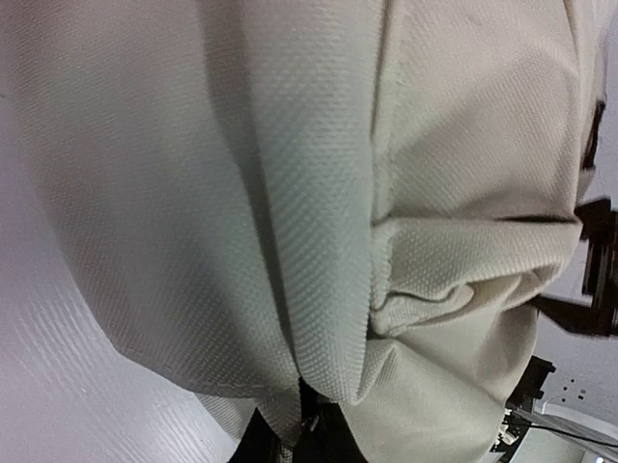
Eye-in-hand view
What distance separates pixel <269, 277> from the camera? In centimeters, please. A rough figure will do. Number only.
7
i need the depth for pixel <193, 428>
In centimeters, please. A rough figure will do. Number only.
16
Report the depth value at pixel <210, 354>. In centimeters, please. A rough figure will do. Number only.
8
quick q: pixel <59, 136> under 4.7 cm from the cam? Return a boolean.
false
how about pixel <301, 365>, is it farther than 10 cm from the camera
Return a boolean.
false
